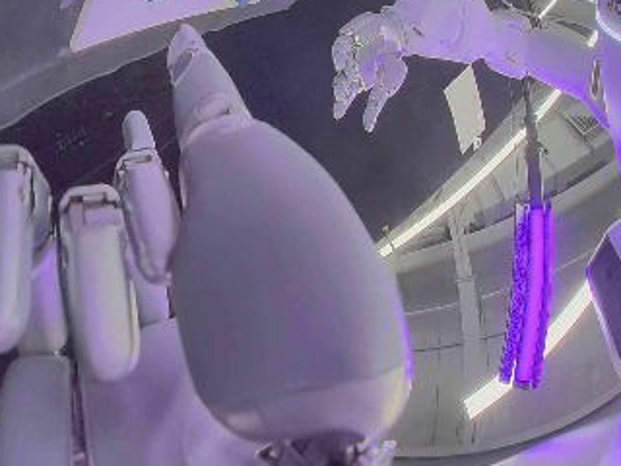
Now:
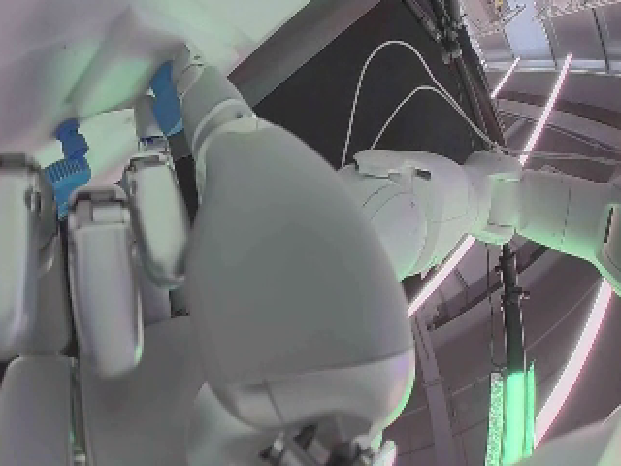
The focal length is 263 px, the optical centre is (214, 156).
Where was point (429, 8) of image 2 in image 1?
out of view
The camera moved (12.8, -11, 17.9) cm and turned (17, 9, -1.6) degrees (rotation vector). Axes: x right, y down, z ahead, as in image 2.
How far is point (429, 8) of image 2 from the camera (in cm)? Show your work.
Match in image 1: out of view, so can't triangulate
Depth ≈ 50.9 cm
